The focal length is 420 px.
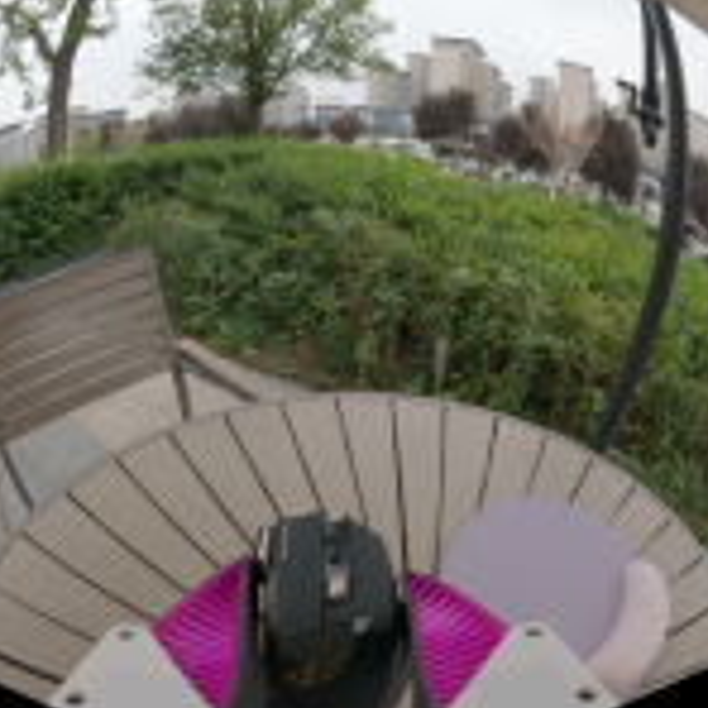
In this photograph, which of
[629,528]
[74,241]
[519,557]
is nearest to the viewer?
[519,557]

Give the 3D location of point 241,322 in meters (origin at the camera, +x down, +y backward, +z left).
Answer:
(-0.184, -2.278, 0.621)

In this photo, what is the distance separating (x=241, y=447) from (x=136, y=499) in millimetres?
135

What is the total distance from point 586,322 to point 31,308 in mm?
1675

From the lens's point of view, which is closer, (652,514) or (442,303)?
(652,514)

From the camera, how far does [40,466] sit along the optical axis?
1309 mm

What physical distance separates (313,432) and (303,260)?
1742mm

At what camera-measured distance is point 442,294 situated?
1726mm

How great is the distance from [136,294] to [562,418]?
5.090 feet

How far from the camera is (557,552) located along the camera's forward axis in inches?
13.52

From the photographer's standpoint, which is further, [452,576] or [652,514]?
[652,514]

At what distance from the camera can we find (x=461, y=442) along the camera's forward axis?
0.494m

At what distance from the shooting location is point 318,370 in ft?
6.644

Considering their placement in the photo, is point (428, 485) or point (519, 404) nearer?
point (428, 485)

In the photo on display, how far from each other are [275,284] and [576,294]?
57.19 inches

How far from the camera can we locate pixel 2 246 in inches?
82.20

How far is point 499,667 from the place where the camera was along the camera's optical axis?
0.073 meters

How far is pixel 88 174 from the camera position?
2508mm

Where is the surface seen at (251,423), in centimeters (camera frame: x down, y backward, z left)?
(8.2, -49.4, 12.5)

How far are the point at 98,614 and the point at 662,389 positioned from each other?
6.022ft

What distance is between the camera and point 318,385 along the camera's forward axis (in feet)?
6.621

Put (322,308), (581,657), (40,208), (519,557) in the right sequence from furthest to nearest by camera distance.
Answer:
(40,208) > (322,308) > (519,557) > (581,657)

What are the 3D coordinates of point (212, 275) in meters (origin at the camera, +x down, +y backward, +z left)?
(-0.457, -2.220, 0.775)
